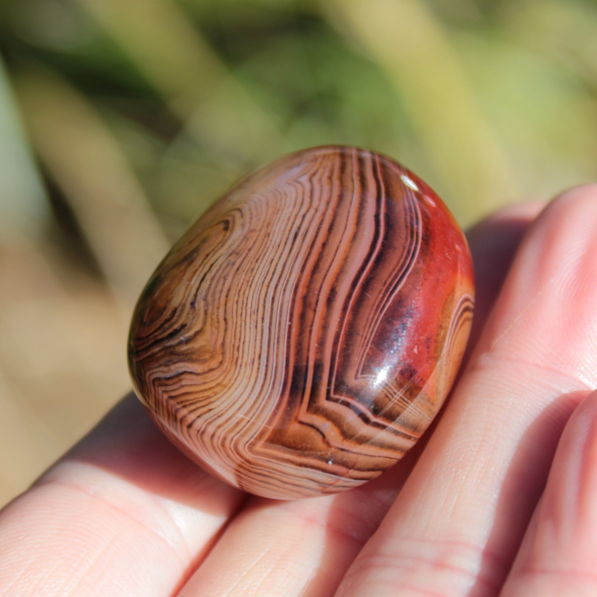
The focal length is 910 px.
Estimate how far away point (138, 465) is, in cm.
10.7
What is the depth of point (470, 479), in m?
0.09
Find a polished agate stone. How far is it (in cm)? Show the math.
Position in the image: (305, 325)
Opposite edges: (193, 459), (424, 184)
Apparent span = sqrt((424 - 193)^2 + (459 - 184)^2) = 359 px
Physical span ≈ 3.7 cm
Depth = focal length * physical span / apparent span = 910 * 3.7 / 359 = 9.4 cm
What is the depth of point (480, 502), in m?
0.09
